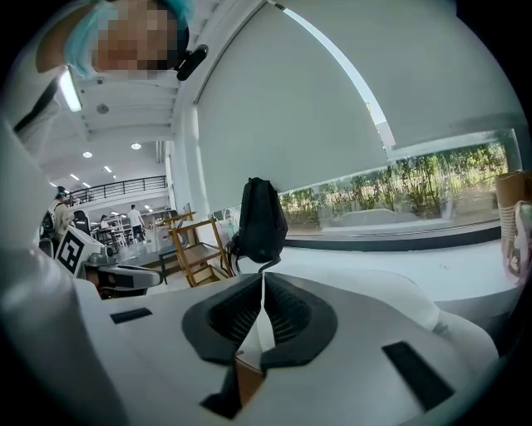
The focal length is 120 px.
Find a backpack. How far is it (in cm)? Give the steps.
Position in the image: (260, 220)
Edge pixels: (239, 223), (285, 236)
Size in pixels = √((285 − 239)² + (236 − 223)²) = 48 px
Physical size ≈ 28.9 cm
Distance = focal length × physical size / size in pixels = 120 × 28.9 / 48 = 72.2 cm
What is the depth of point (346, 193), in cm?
59.1
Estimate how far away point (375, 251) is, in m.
0.432
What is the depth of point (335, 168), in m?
0.480
